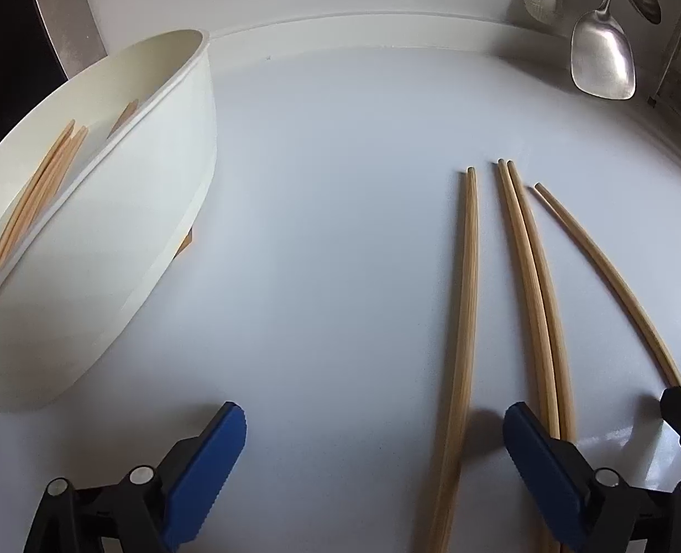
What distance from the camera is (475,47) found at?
28.5 cm

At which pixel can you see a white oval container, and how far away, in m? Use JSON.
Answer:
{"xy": [115, 242], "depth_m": 0.104}

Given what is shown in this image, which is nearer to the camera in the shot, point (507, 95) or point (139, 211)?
point (139, 211)

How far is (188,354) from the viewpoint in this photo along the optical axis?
0.132 meters

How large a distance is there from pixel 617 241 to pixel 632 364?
75 millimetres

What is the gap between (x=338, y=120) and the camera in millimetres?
214

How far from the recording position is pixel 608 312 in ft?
0.402

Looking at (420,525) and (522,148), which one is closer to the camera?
(420,525)

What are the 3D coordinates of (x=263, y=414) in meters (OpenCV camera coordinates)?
(-0.029, 0.050, 0.116)

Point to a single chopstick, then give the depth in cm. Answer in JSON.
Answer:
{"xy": [606, 275], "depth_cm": 13.3}

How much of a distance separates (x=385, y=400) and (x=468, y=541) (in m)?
0.061

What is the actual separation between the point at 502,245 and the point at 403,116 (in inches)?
4.70

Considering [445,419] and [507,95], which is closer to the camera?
[445,419]

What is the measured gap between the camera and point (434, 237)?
0.152 m

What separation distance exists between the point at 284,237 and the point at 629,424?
0.590ft

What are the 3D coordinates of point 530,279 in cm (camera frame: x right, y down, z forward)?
(8.3, 0.0, 13.2)

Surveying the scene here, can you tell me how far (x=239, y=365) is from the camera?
0.128 metres

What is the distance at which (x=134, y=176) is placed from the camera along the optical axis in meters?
0.101

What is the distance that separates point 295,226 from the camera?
0.163 meters
